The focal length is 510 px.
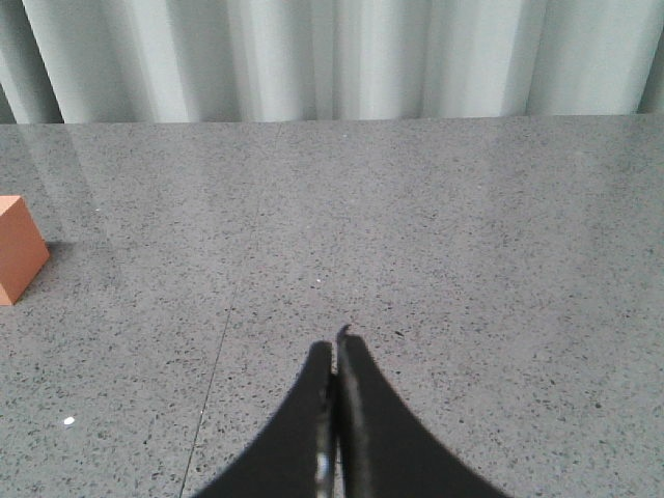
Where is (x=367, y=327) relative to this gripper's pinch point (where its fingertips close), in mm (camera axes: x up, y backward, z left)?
(-32, -245, -25)

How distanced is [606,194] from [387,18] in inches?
11.81

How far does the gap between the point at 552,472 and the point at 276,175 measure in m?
0.367

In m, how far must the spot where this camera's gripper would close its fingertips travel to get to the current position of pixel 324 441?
0.040

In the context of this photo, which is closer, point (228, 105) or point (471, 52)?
point (471, 52)

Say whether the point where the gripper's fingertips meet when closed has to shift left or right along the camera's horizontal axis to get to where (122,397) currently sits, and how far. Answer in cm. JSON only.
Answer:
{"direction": "left", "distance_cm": 13.1}

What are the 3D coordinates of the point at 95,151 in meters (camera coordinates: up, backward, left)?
(0.097, -0.590, 0.267)

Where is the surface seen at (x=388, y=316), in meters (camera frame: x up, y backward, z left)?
(-0.058, -0.370, -0.043)

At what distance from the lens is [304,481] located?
0.209 ft

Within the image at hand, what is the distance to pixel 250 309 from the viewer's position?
379 millimetres

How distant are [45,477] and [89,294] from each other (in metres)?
0.149

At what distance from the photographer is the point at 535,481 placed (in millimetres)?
272

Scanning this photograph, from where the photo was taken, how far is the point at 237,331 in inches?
14.25

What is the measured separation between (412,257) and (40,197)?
1.218 ft

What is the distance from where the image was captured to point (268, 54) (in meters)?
0.607

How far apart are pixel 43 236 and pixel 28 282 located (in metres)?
0.067

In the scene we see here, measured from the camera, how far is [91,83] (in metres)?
0.643

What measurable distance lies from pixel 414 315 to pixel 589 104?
1.459ft

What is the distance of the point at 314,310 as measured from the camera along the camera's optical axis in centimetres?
37.6

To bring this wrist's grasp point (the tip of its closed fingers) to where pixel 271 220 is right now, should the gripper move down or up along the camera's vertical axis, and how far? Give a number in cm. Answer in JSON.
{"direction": "up", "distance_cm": 4.7}

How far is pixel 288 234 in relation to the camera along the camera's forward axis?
45.2 centimetres

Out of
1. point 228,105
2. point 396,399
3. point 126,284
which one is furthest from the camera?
point 228,105

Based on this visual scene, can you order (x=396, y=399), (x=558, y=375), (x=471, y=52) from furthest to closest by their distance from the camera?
(x=471, y=52), (x=558, y=375), (x=396, y=399)

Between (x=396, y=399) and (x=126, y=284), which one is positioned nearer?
(x=396, y=399)

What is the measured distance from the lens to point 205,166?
55.7 centimetres

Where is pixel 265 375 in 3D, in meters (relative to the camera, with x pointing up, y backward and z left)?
(-0.089, -0.331, 0.041)

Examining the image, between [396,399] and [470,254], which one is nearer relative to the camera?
[396,399]
